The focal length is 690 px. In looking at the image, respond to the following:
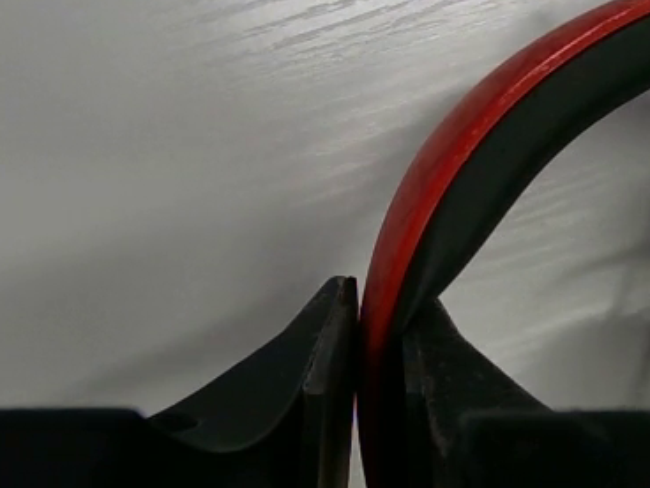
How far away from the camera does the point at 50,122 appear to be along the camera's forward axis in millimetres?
167

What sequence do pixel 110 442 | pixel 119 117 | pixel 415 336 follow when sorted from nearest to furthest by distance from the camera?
pixel 110 442 < pixel 415 336 < pixel 119 117

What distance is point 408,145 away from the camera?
0.178 m

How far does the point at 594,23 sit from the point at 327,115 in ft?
0.267

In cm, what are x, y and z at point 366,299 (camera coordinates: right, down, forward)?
(0.7, 0.9, 11.8)

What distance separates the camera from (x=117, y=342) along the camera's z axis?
0.579 ft

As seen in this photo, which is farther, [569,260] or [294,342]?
[569,260]

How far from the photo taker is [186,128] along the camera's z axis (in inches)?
6.73

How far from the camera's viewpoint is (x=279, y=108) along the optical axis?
17.3cm

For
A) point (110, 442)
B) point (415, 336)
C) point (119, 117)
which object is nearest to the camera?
point (110, 442)

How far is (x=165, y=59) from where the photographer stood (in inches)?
6.62

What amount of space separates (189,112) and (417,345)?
95 mm

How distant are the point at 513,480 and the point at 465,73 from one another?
0.521ft

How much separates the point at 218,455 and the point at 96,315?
0.137 m

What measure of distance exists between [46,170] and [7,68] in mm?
24

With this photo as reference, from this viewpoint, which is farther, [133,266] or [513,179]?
[133,266]

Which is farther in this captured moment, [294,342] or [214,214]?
[214,214]

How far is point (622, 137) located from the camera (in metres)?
0.185

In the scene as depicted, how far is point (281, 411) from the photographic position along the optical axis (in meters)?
0.078

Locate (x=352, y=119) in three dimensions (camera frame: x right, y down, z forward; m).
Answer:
(0.007, -0.032, 0.175)

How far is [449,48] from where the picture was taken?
176 mm

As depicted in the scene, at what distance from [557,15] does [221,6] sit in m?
0.088

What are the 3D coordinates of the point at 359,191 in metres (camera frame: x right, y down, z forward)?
(0.009, -0.013, 0.178)
